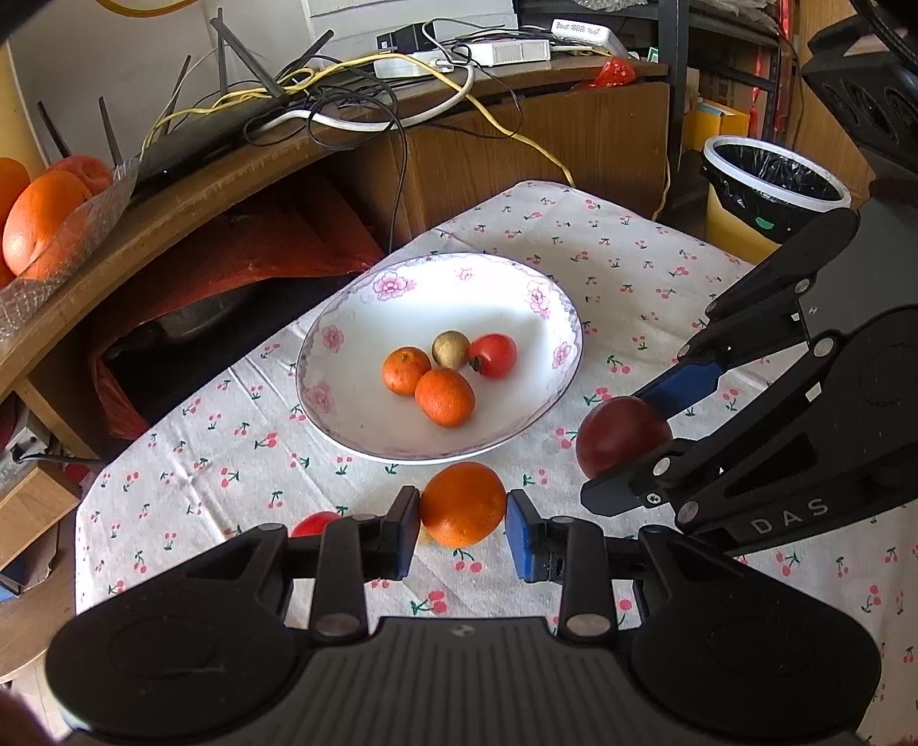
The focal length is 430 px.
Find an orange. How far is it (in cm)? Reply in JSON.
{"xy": [463, 504], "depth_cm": 14.2}
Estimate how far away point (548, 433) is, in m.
0.242
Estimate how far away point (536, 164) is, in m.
0.413
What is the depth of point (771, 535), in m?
0.079
